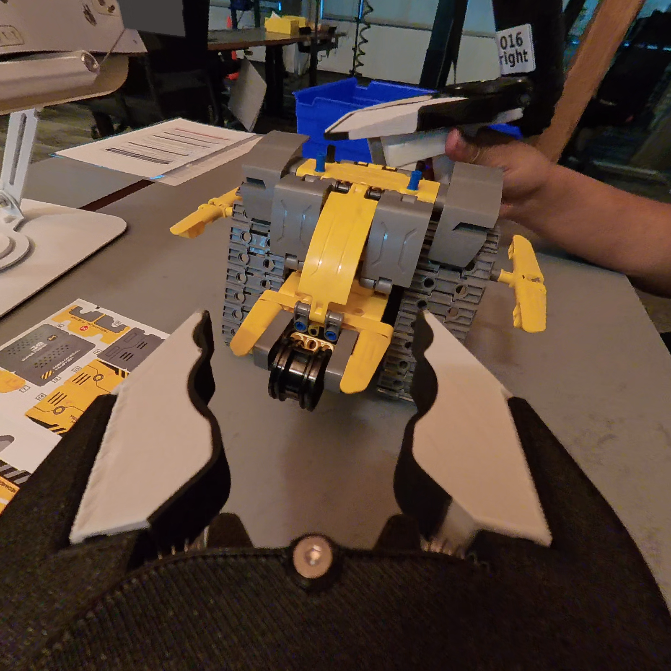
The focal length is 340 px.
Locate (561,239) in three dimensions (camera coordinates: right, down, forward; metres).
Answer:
(0.237, -0.100, 0.374)

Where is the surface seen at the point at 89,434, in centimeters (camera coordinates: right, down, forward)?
(-5.6, 2.3, 7.3)

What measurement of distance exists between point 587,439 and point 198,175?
52.9 cm

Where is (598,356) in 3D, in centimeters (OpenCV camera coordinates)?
(21.1, 1.8, 28.5)

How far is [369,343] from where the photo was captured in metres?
0.159

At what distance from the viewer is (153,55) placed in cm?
156.2

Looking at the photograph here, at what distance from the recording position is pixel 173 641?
0.136ft

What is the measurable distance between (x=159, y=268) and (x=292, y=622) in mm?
323

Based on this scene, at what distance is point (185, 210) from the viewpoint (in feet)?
1.305

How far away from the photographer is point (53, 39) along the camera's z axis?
0.734 ft

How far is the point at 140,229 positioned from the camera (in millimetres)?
356

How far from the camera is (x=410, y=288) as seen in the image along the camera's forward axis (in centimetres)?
17.9

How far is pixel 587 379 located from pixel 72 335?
38.5 centimetres

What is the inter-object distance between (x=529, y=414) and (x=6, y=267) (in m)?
0.390

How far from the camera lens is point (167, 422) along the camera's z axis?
0.255ft

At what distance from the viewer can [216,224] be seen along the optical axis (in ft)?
1.246

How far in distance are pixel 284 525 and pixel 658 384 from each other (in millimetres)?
294

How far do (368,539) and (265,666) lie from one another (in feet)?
0.460
